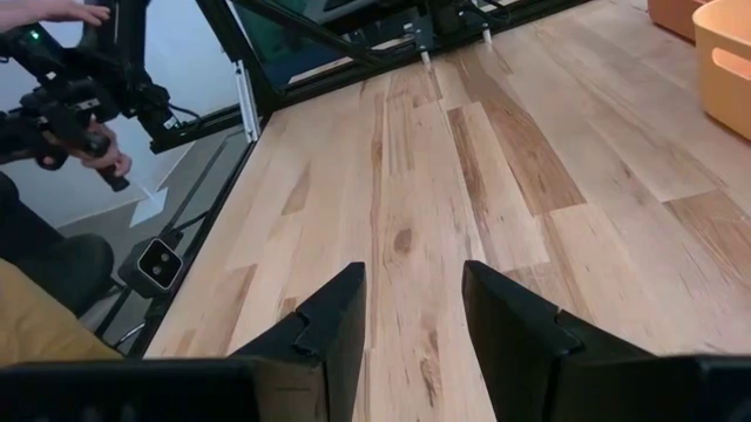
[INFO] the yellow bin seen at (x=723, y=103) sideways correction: Right: 25.7cm
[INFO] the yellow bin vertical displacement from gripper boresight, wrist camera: Up: 3.0cm
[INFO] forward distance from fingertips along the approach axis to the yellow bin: 21.2cm
